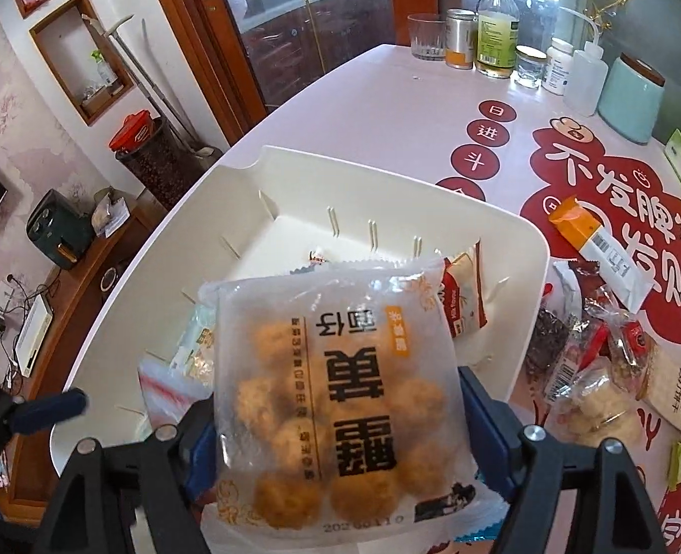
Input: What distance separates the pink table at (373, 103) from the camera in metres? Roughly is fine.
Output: 0.39 metres
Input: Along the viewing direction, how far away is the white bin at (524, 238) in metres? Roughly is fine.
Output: 0.15 metres
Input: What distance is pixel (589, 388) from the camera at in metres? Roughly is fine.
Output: 0.15 metres
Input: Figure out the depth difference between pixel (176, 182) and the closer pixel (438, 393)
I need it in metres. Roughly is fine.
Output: 1.04 metres
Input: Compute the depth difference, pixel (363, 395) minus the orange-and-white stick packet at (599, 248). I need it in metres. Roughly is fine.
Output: -0.12 metres
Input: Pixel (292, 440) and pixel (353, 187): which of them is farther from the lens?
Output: pixel (353, 187)
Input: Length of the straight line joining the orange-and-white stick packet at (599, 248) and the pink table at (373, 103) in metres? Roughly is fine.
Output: 0.34 metres
